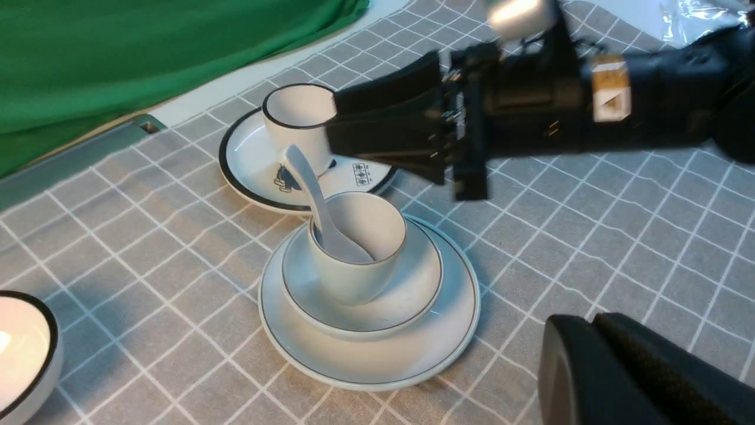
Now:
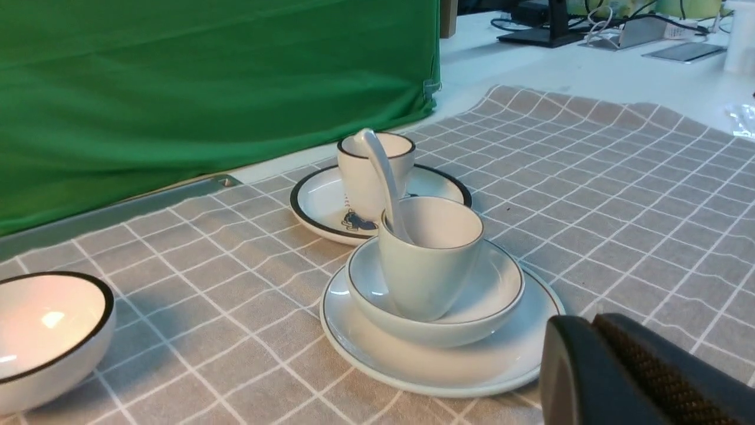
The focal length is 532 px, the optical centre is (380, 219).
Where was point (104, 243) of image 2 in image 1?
[32, 220]
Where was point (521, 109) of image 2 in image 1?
[457, 6]
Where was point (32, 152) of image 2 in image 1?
out of view
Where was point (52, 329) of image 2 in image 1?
[4, 353]
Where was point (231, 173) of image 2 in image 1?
[152, 112]
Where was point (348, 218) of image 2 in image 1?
[280, 175]
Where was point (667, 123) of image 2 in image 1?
[601, 26]
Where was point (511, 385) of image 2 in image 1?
[429, 376]
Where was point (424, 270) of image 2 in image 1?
[353, 279]
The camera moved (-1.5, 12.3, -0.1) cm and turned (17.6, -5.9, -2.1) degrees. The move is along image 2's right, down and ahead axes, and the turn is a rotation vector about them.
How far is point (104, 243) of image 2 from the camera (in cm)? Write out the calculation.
In image 1: (32, 220)
Lens distortion: small
With the camera's turn undone = (32, 220) rotated by (-17.6, 5.9, 2.1) degrees = (90, 372)
Parallax in y = 372 - 243 = 129 px
Pixels from centre = 372 - 219 = 153 px
Depth = (focal length * move down - pixels from centre * move ahead) / parallax = (532 * 12.3 - 153 * (-0.1)) / 129 = (6543.6 - (-15.3)) / 129 = 6558.9 / 129 = 50.8 cm
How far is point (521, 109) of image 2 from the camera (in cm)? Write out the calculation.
In image 1: (457, 6)
Lens distortion: small
With the camera's turn undone = (457, 6) rotated by (-17.6, 5.9, 2.1) degrees = (511, 181)
Parallax in y = 181 - 109 = 72 px
Pixels from centre = 181 - 219 = -38 px
Depth = (focal length * move down - pixels from centre * move ahead) / parallax = (532 * 12.3 - (-38) * (-0.1)) / 72 = (6543.6 - 3.8) / 72 = 6539.8 / 72 = 90.8 cm
